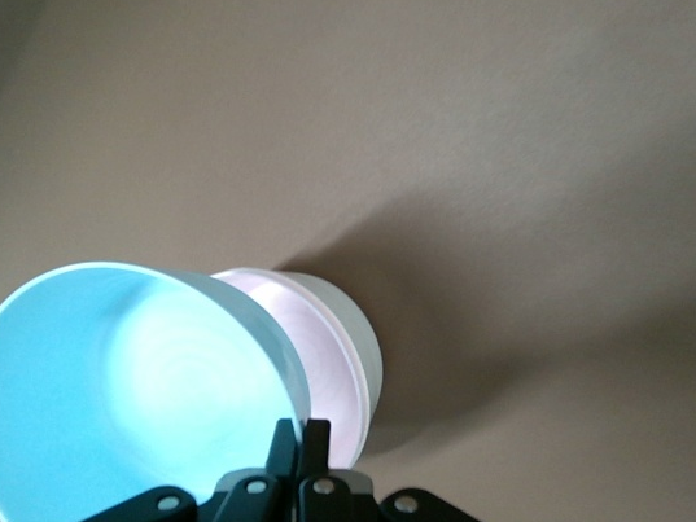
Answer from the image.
So how far away from us is the pink bowl seen at (311, 330) in this picture? [centimetres] Return JSON.
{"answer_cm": 24.3}
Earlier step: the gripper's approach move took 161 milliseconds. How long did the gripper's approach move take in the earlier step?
The approach move took 161 milliseconds.
How far does the spot at pixel (359, 204) sit from the spot at pixel (35, 14)? [centimetres] Return JSON.
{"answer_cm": 28.1}
which is deeper the spot seen at (360, 328) or the spot at pixel (255, 157)
Return JSON.
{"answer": "spot at pixel (255, 157)"}
Calculate the distance from the spot seen at (360, 328) to the pink bowl seen at (311, 330). [centimetres] Return JSON.
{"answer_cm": 2.4}
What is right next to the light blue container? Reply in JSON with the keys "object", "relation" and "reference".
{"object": "pale pink container", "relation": "next to", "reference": "light blue container"}
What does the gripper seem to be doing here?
Possibly handling the round containers.
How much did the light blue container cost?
Can't tell from the photo.
